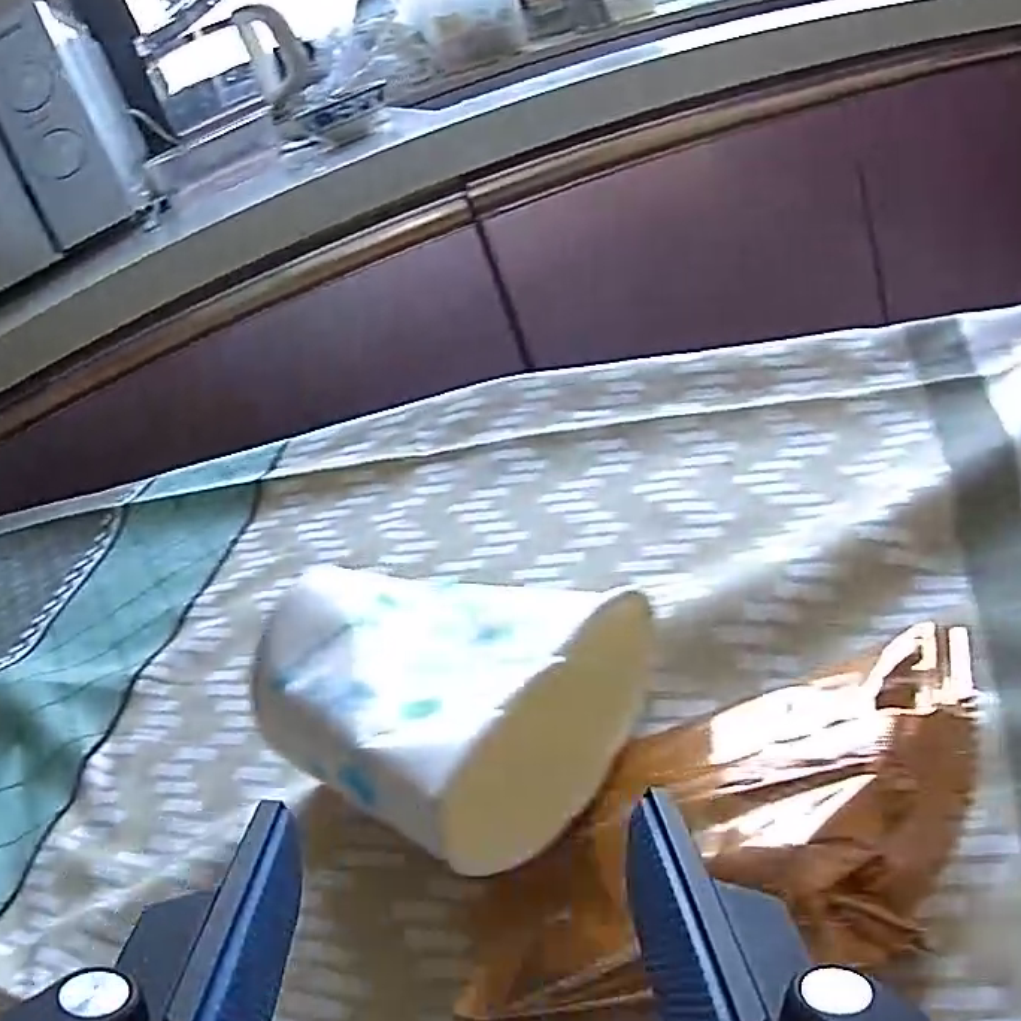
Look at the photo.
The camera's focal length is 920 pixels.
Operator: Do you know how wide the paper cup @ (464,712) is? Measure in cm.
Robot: Around 8.5 centimetres, I'd say.
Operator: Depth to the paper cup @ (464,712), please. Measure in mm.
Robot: 177 millimetres, roughly.
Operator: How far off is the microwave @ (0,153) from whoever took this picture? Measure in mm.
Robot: 686 millimetres or so.
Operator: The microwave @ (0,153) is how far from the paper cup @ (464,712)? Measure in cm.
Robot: Estimated: 78.2 centimetres.
